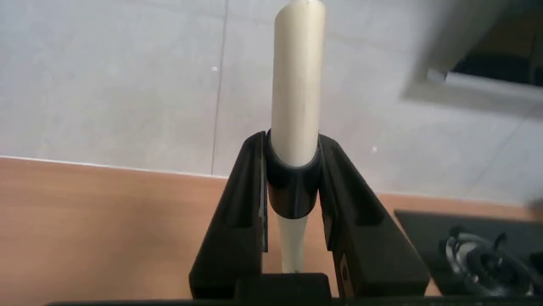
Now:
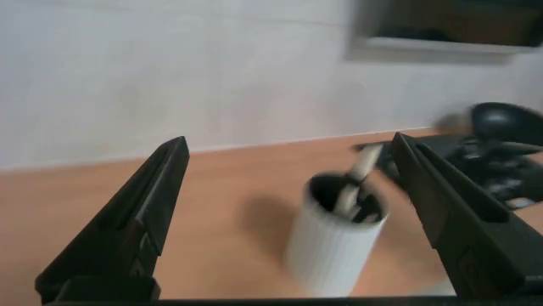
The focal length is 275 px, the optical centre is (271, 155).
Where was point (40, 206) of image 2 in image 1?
out of view
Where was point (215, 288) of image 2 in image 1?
out of view
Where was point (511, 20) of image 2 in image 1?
out of view
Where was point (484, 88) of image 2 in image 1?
out of view
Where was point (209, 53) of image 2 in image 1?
[217, 62]
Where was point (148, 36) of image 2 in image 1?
[141, 31]
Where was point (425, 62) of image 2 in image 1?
[530, 119]
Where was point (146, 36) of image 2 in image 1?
[139, 32]
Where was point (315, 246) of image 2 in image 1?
out of view
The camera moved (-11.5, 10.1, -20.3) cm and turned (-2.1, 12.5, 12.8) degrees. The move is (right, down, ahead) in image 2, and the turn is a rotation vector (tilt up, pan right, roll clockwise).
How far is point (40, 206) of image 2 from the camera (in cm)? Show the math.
In image 1: out of view, so can't triangulate
Estimated depth ≈ 59.4 cm
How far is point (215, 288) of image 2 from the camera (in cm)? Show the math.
In image 1: out of view, so can't triangulate
Estimated depth ≈ 50.7 cm
